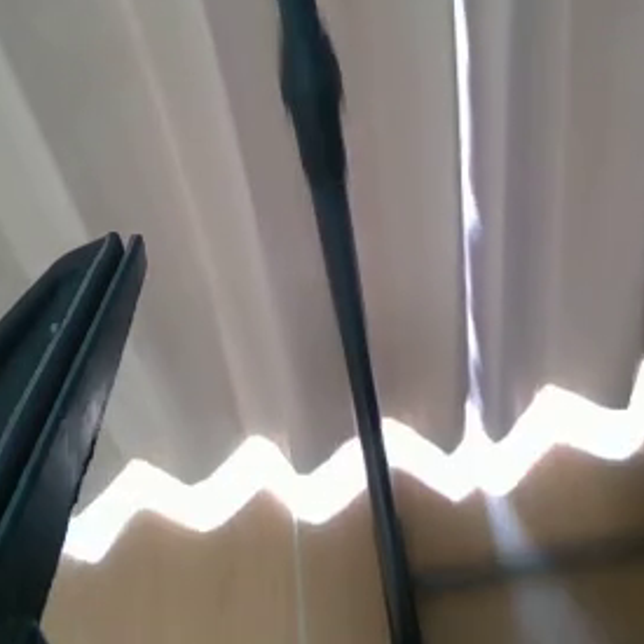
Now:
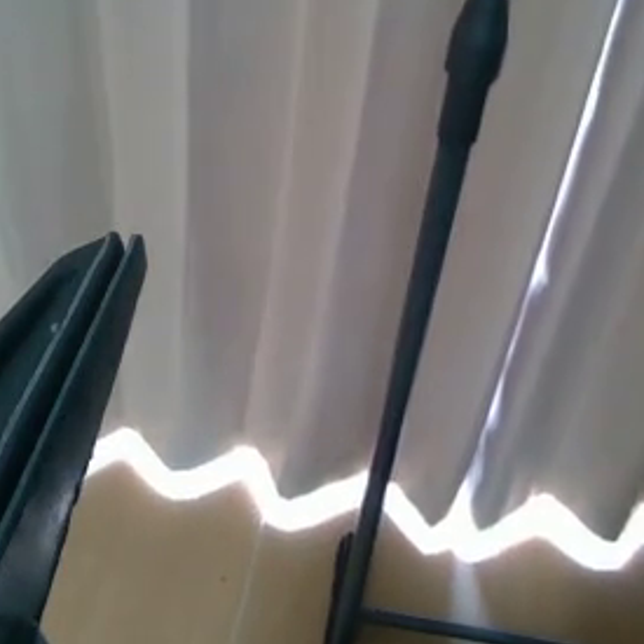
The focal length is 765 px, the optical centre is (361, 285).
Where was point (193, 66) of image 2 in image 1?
[38, 138]
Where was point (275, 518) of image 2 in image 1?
[303, 512]
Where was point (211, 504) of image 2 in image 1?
[243, 514]
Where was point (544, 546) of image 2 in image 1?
[564, 452]
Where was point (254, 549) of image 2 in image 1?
[294, 546]
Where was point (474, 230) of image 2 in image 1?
[389, 198]
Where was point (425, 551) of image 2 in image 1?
[453, 497]
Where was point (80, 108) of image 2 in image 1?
out of view
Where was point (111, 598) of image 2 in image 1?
out of view
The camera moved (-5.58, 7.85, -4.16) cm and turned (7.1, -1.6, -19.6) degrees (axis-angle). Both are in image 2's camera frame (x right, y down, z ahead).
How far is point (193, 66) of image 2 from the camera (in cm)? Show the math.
Match in image 1: (38, 138)
Lens distortion: small
Corrected for the turn = (38, 138) rotated by (-7.1, 1.6, 19.6) degrees = (120, 141)
Shift in y = 141 - 66 = 75 px
Pixels from centre = 141 - 285 = -144 px
Depth = (focal length × move down - pixels from centre × move ahead) / shift = (765 × 7.85 - (-144) × (-4.16)) / 75 = (6005.25 - 599.04) / 75 = 5406.21 / 75 = 72.1 cm
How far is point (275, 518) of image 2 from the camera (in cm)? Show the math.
Match in image 1: (303, 512)
Lens distortion: small
Corrected for the turn = (303, 512) rotated by (-7.1, 1.6, 19.6) degrees = (230, 586)
Shift in y = 586 - 518 = 68 px
Pixels from centre = 586 - 285 = 301 px
Depth = (focal length × move down - pixels from centre × move ahead) / shift = (765 × 7.85 - 301 × (-4.16)) / 68 = (6005.25 - (-1252.16)) / 68 = 7257.41 / 68 = 106.7 cm
